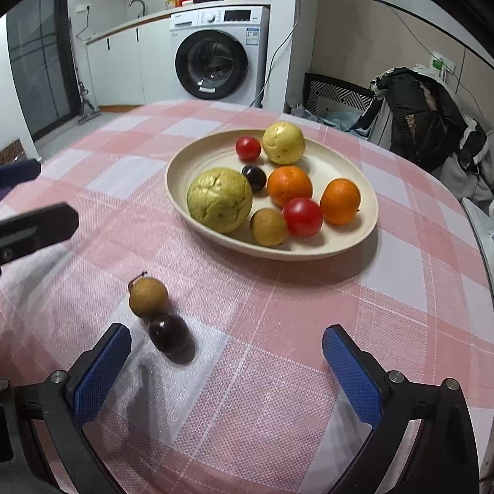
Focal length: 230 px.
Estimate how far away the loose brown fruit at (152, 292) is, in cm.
13.5
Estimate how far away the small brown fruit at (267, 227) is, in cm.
16.0
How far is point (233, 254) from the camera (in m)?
0.170
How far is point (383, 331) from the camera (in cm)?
13.1
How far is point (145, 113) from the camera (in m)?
0.376
